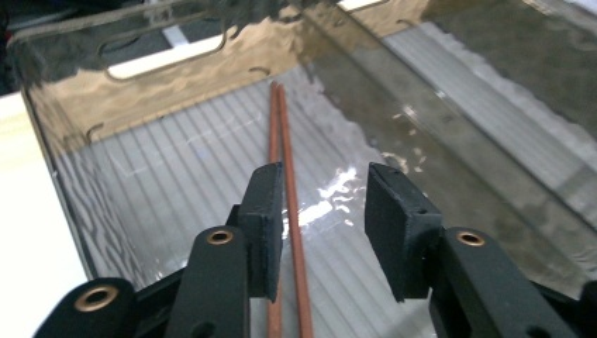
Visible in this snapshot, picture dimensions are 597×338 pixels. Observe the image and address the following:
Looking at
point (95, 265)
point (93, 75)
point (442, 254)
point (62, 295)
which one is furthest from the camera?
point (93, 75)

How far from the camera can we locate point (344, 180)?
217 mm

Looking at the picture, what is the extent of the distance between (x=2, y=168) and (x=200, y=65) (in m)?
0.15

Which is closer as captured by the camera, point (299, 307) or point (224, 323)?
point (224, 323)

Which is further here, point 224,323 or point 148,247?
point 148,247

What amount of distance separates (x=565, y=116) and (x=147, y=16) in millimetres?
332

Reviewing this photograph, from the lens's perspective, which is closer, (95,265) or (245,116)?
(95,265)

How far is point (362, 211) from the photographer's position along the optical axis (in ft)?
0.68

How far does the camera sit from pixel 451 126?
167mm

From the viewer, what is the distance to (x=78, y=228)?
4.32 inches

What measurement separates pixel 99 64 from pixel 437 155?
20.7cm

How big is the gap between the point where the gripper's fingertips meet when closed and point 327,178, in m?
0.10

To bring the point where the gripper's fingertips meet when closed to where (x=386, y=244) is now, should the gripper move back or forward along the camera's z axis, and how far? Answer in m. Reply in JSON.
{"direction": "back", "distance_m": 0.026}

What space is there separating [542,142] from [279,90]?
0.747 ft

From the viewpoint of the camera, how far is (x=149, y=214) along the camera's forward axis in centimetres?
19.0

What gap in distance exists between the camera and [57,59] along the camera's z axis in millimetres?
174

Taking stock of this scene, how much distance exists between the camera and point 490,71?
0.943 ft

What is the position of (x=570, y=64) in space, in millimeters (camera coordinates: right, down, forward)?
(211, -81, 235)

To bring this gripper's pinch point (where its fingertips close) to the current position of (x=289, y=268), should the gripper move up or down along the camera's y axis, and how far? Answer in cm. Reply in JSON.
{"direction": "down", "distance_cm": 5.2}

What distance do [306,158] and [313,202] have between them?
0.04 meters

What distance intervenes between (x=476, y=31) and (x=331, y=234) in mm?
240

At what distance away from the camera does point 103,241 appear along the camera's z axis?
13.1cm

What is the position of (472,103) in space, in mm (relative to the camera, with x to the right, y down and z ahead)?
(157, -59, 275)

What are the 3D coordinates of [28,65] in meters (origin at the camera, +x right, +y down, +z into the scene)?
(-0.142, -0.055, 0.160)

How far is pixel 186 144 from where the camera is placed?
220 millimetres

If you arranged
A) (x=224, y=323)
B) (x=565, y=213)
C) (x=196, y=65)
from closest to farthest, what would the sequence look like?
(x=224, y=323) < (x=565, y=213) < (x=196, y=65)

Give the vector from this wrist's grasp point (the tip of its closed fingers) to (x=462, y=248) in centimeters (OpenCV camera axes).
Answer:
(2.6, 1.0, -4.8)
